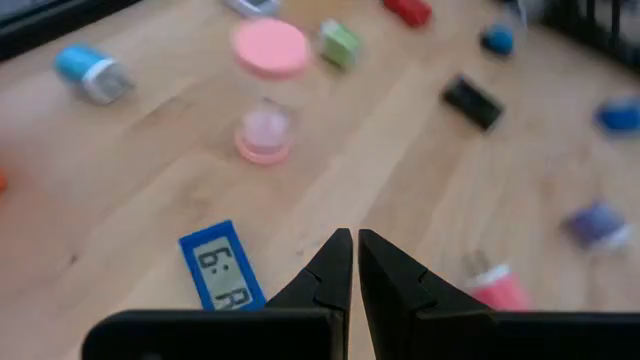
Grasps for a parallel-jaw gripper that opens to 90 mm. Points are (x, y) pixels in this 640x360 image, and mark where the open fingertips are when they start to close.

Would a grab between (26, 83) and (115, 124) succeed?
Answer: No

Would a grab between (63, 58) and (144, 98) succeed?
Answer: Yes

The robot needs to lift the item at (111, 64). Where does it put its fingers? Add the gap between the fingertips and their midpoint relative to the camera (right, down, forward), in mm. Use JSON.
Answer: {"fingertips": [[51, 93], [139, 70]], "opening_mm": 63, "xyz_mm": [-177, -80, 252]}

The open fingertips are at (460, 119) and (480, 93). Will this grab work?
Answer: Yes

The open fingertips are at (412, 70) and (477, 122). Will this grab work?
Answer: No

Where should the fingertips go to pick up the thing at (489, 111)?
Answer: [[440, 79], [504, 134]]

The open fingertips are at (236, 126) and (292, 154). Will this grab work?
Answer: Yes

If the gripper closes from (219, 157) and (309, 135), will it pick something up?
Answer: Yes

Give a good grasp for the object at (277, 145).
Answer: [[224, 135], [302, 144]]

